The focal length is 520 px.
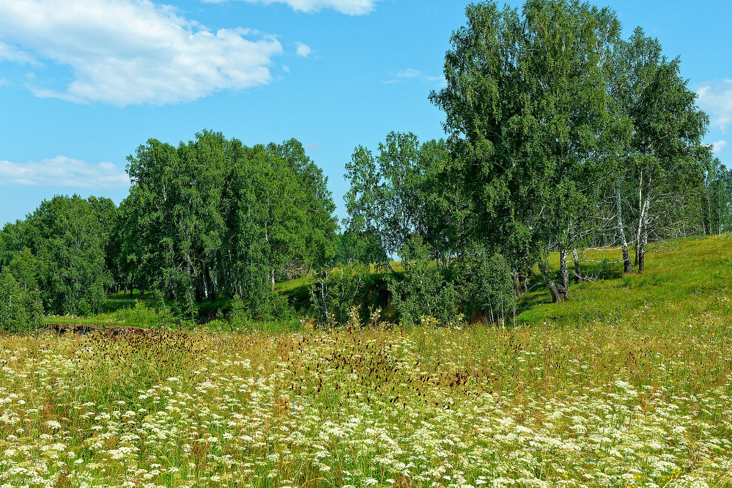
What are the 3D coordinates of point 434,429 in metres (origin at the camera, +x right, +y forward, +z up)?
(0.81, 6.17, -2.19)

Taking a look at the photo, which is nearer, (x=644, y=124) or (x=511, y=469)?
(x=511, y=469)

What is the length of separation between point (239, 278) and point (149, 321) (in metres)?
8.33

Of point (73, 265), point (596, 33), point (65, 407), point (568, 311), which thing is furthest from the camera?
point (73, 265)

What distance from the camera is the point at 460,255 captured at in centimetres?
3673

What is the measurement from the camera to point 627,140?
29.5 meters

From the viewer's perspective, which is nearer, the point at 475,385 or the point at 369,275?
the point at 475,385

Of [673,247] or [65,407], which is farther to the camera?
[673,247]

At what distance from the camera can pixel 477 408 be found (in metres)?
6.96

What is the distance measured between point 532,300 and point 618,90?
51.2 ft

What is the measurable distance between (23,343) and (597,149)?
2800 centimetres

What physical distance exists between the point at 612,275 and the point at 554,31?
16858 millimetres

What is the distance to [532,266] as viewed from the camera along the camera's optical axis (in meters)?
30.5

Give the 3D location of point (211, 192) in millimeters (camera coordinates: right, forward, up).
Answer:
(-14641, 48986, 4917)

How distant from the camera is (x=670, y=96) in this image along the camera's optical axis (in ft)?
105

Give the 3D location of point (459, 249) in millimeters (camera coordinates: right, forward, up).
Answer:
(7145, 39590, -405)

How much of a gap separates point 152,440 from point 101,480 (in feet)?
3.53

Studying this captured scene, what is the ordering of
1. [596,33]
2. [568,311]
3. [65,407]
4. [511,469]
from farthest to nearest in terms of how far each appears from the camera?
1. [596,33]
2. [568,311]
3. [65,407]
4. [511,469]

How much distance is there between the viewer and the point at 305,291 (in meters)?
56.3

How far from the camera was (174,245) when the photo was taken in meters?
49.9

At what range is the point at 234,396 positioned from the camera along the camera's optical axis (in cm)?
802

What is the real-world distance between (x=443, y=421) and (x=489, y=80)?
26.4 meters

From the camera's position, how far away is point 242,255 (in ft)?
160
